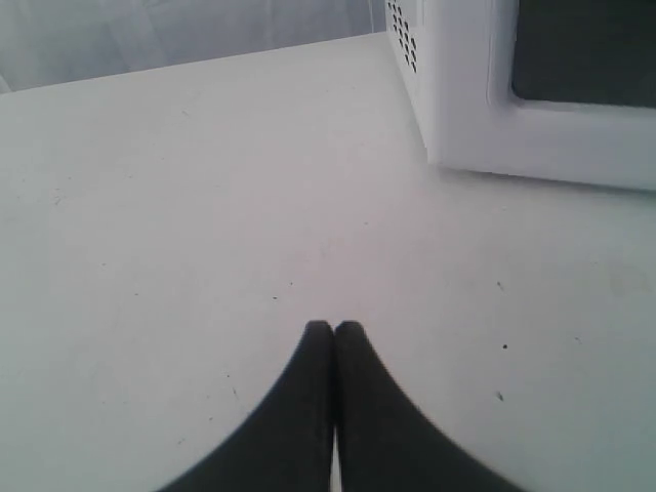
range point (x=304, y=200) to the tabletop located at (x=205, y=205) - 7.0 cm
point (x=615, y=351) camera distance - 25.3 cm
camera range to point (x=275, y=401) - 8.2 cm
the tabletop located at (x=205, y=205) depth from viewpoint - 34.8 cm
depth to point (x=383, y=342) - 26.7 cm
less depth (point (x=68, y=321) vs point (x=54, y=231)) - Point (x=68, y=321)
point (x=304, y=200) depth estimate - 33.6 cm
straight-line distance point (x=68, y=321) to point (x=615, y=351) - 30.1 cm
